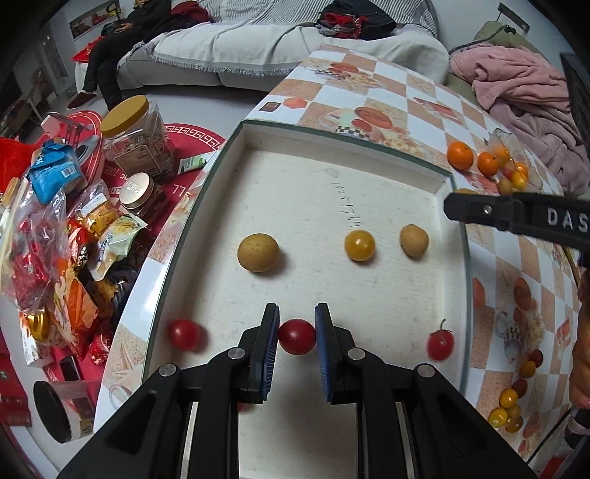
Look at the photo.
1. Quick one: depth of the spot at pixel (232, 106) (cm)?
105.2 centimeters
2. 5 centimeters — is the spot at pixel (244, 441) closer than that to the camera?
no
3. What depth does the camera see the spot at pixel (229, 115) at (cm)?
102.7 centimeters
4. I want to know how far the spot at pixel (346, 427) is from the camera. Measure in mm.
121 millimeters
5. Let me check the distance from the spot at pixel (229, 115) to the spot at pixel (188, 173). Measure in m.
0.834 meters
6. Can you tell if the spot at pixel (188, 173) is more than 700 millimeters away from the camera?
no
